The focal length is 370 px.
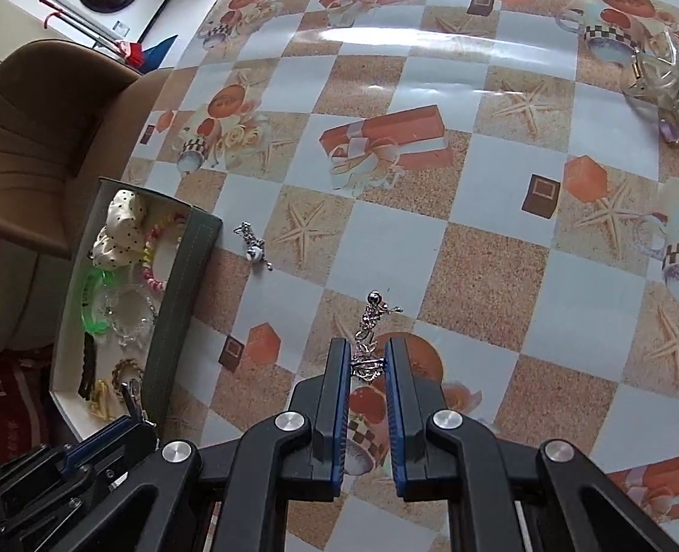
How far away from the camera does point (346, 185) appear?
0.850ft

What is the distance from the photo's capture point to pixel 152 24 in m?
1.749

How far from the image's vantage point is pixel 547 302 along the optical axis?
0.190m

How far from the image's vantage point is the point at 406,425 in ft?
0.248

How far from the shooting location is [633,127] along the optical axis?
173 millimetres

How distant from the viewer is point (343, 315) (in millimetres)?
244

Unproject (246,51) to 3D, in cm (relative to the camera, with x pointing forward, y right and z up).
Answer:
(34.1, -10.6, 24.4)

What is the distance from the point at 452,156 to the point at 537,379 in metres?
0.152

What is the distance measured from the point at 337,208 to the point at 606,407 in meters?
0.223

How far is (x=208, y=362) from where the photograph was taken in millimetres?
290

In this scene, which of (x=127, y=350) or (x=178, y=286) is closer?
(x=178, y=286)

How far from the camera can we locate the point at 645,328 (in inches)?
6.27

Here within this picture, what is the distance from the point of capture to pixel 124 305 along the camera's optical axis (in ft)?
1.136

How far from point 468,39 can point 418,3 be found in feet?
0.220

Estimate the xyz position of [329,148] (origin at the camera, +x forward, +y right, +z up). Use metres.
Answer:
(0.271, -0.008, 0.098)

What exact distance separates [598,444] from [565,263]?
11.3 centimetres

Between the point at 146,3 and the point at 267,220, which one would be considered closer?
the point at 267,220

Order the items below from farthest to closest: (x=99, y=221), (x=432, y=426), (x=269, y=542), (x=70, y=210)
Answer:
(x=70, y=210) → (x=99, y=221) → (x=432, y=426) → (x=269, y=542)

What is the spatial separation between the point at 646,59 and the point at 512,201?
0.150 metres

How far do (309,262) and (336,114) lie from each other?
0.397 ft

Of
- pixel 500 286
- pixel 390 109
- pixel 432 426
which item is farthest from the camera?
pixel 390 109

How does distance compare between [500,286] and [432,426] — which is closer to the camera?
[432,426]

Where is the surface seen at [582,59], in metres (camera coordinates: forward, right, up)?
(0.192, 0.177, 0.159)
